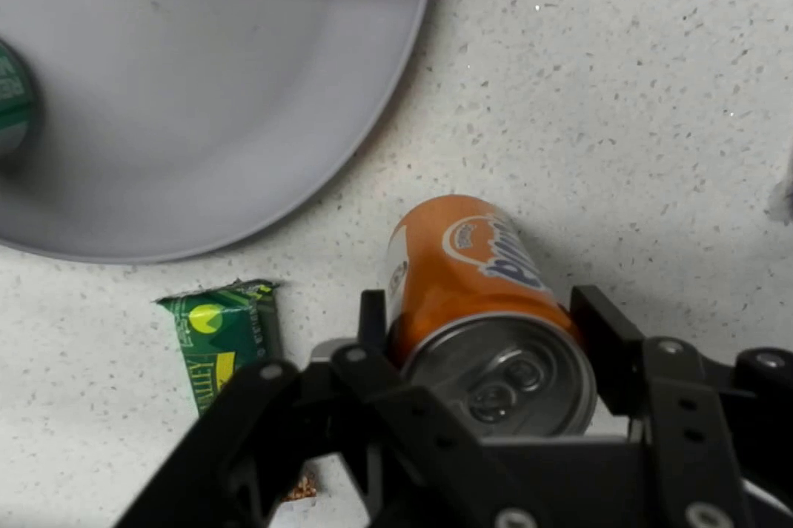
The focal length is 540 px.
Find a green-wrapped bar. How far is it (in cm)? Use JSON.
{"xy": [220, 341], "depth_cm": 24.1}
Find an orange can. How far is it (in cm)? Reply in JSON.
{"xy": [468, 260], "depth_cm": 16.5}
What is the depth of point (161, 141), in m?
0.222
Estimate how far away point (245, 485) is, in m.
0.095
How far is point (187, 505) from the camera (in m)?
0.080
